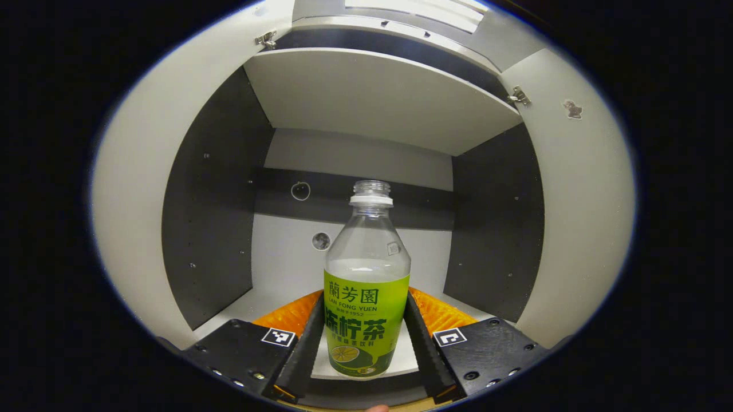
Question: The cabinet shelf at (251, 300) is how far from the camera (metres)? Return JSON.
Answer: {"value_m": 0.271}

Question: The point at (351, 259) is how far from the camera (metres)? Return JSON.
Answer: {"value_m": 0.102}

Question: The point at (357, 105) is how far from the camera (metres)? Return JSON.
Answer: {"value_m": 0.279}

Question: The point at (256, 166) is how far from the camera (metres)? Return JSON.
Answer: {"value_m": 0.309}

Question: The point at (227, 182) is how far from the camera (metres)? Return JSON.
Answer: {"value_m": 0.214}

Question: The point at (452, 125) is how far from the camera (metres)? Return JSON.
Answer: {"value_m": 0.307}

